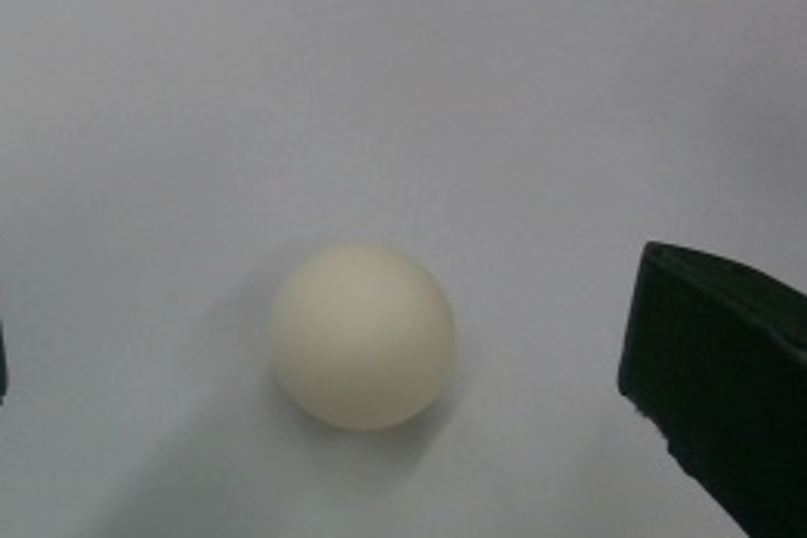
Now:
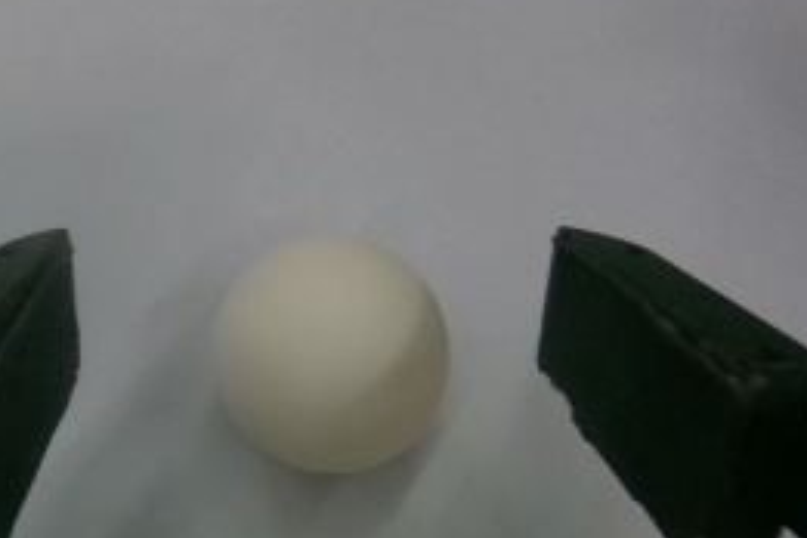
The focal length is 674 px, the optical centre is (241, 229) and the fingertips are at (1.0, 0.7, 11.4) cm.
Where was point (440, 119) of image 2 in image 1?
[457, 160]
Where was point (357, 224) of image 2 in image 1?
[386, 240]
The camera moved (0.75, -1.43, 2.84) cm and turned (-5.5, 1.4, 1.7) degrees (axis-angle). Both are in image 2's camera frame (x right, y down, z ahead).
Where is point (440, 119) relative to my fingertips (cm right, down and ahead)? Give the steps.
Same point in image 1: (457, 160)
Lens distortion: small
Without the rotation = (457, 160) rotated by (5.5, -1.4, -1.7) degrees = (439, 88)
Parallax in y = 88 − 119 = -31 px
Pixels from centre = 88 − 229 = -141 px
Depth = (focal length × move down − pixels from centre × move ahead) / parallax = (674 × (-1.43) − (-141) × 2.84) / (-31) = (-963.82 − (-400.44)) / (-31) = -563.38 / (-31) = 18.2 cm
Right of the camera = (x − centre x) × depth / focal length = (440 − 241) × 18.2 / 674 = 5.4 cm
Down from the camera = (y − centre y) × depth / focal length = (119 − 229) × 18.2 / 674 = -3.0 cm
Offset = (right, down, depth) − fingertips = (5.4, -3.0, 18.2) − (1.0, 0.7, 11.4) = (4.4, -3.7, 6.8) cm
If I closed now, would that point be between the fingertips? no
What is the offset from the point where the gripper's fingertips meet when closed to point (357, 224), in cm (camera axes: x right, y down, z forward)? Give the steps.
Same point in image 1: (386, 240)
Lens distortion: small
Without the rotation = (386, 240) rotated by (5.5, -1.4, -1.7) degrees = (369, 171)
Parallax in y = 171 − 224 = -53 px
Pixels from centre = 171 − 229 = -58 px
Depth = (focal length × move down − pixels from centre × move ahead) / parallax = (674 × (-1.43) − (-58) × 2.84) / (-53) = (-963.82 − (-164.72)) / (-53) = -799.1 / (-53) = 15.1 cm
Right of the camera = (x − centre x) × depth / focal length = (357 − 241) × 15.1 / 674 = 2.6 cm
Down from the camera = (y − centre y) × depth / focal length = (224 − 229) × 15.1 / 674 = -0.1 cm
Offset = (right, down, depth) − fingertips = (2.6, -0.1, 15.1) − (1.0, 0.7, 11.4) = (1.6, -0.8, 3.7) cm
If I closed now, would that point be between the fingertips? no
